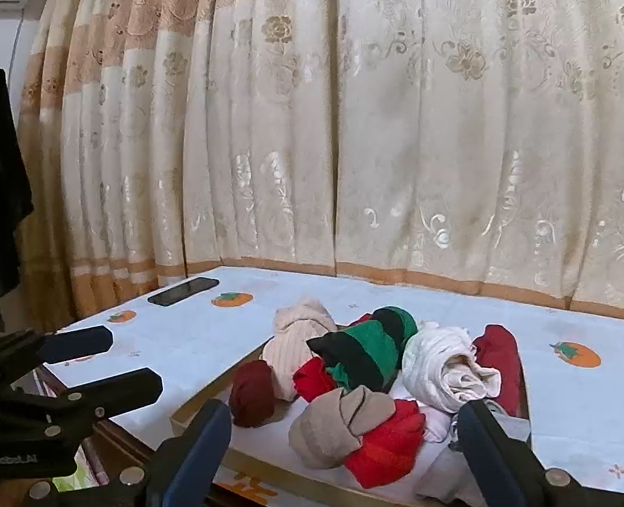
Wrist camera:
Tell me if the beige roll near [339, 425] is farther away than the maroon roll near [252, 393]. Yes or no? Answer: no
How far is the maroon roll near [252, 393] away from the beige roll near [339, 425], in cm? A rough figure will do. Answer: approximately 10 cm
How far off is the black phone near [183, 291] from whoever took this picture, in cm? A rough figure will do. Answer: approximately 74 cm
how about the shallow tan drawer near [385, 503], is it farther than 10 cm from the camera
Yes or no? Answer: yes
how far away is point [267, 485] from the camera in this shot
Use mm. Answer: approximately 229 mm
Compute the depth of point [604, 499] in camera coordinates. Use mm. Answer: approximately 48 mm
